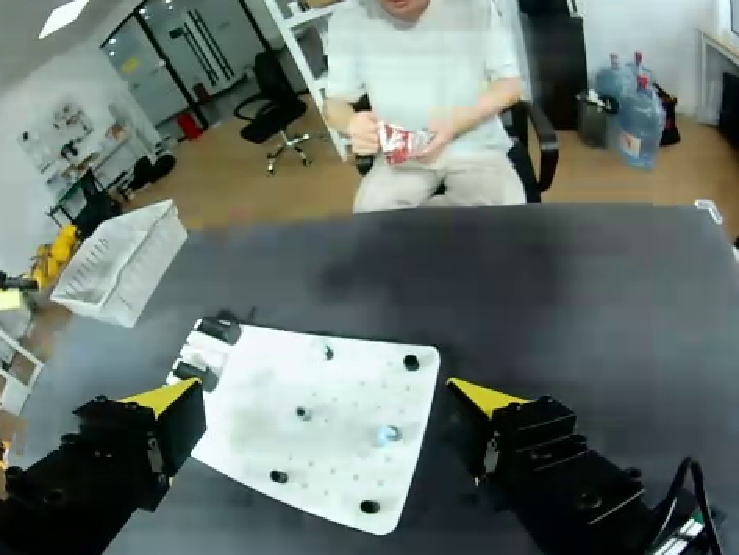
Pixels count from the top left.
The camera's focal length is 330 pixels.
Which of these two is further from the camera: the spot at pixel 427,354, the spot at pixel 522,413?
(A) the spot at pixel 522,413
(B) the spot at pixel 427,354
(B) the spot at pixel 427,354
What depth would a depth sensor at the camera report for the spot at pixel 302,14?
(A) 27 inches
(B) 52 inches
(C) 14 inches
(B) 52 inches
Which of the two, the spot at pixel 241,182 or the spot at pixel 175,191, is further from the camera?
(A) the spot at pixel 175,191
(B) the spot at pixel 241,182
(A) the spot at pixel 175,191
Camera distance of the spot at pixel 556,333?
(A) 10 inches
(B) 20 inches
(A) 10 inches
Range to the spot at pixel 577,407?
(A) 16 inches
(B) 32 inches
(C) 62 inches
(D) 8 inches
(D) 8 inches
